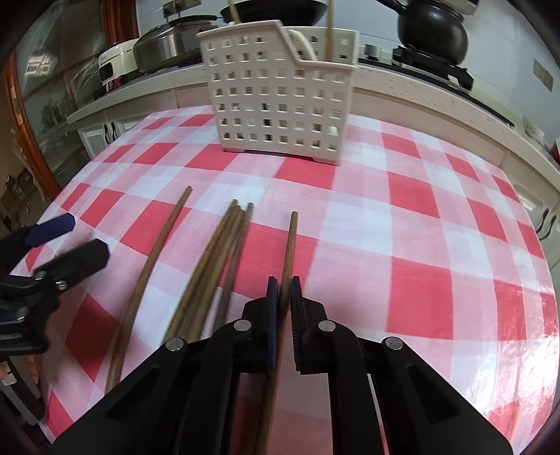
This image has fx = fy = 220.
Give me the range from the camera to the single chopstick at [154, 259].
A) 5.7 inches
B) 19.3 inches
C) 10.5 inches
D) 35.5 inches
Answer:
A) 5.7 inches
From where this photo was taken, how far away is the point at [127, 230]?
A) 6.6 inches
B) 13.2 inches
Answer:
A) 6.6 inches
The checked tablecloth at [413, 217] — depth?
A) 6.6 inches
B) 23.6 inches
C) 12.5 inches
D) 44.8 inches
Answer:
A) 6.6 inches
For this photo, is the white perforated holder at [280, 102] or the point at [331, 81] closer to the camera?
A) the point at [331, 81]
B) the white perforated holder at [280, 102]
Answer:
A) the point at [331, 81]
